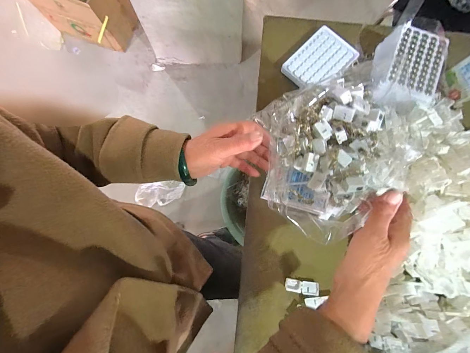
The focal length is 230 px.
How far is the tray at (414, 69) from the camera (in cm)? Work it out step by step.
Edges: (408, 23), (408, 102)
Real size ≈ 14.4 cm
Size in the image = 102 - 23 = 79 px
Depth = focal length · real size / size in the image = 230 · 14.4 / 79 = 41.9 cm
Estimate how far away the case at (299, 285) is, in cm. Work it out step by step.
Edges: (284, 284), (319, 290)
Real size ≈ 5.9 cm
Size in the image = √((319 - 284)² + (290 - 284)²) = 36 px
Depth = focal length · real size / size in the image = 230 · 5.9 / 36 = 37.7 cm
